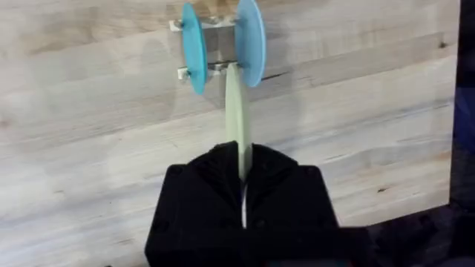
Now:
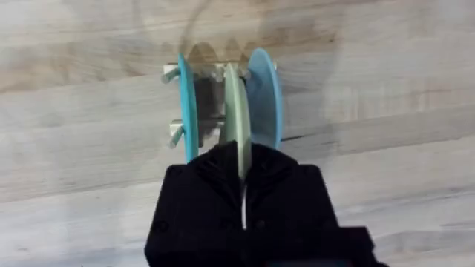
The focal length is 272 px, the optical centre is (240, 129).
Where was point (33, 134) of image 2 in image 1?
[64, 87]
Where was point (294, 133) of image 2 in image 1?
[274, 72]
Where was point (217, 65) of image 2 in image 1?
[211, 17]
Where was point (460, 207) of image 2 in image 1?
[410, 125]
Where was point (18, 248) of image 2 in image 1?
[56, 190]
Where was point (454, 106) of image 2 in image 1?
[395, 41]
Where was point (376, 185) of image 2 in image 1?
[343, 111]
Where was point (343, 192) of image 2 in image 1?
[318, 119]
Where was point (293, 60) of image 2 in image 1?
[269, 11]
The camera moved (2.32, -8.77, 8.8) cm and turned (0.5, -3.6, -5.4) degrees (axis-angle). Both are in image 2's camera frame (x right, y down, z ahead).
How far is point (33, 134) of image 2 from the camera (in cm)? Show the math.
Match in image 1: (64, 87)
Lens distortion: small
With the camera's turn undone = (64, 87) rotated by (-0.5, 3.6, 5.4) degrees = (92, 76)
Disparity in x = 92 − 33 = 59 px
Pixels from centre = 92 − 240 = -148 px
Depth = (focal length × move right − pixels from centre × move ahead) / disparity = (272 × 2.32 − (-148) × 8.8) / 59 = (631.04 − (-1302.4)) / 59 = 1933.44 / 59 = 32.8 cm
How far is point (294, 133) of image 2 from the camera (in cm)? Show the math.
Match in image 1: (274, 72)
Lens distortion: small
With the camera's turn undone = (274, 72) rotated by (-0.5, 3.6, 5.4) degrees = (297, 78)
Disparity in y = 78 − 133 = -55 px
Pixels from centre = 78 − 129 = -51 px
Depth = (focal length × move down − pixels from centre × move ahead) / disparity = (272 × (-8.77) − (-51) × 8.8) / (-55) = (-2385.44 − (-448.8)) / (-55) = -1936.64 / (-55) = 35.2 cm
